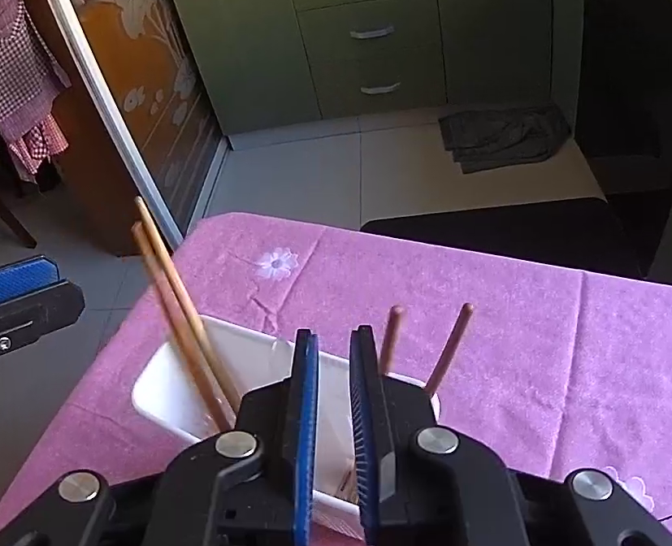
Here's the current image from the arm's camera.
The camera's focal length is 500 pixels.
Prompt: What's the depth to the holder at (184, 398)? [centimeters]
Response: Somewhere near 25.7 cm.

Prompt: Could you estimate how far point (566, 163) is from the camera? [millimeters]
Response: Looks like 1550 mm.

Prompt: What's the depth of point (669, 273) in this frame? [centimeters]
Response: Its depth is about 95.3 cm.

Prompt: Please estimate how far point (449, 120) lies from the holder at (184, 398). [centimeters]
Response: My estimate is 173.7 cm.

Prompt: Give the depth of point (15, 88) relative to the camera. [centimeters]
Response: Depth: 101.6 cm.

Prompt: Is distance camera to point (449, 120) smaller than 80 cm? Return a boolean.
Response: False

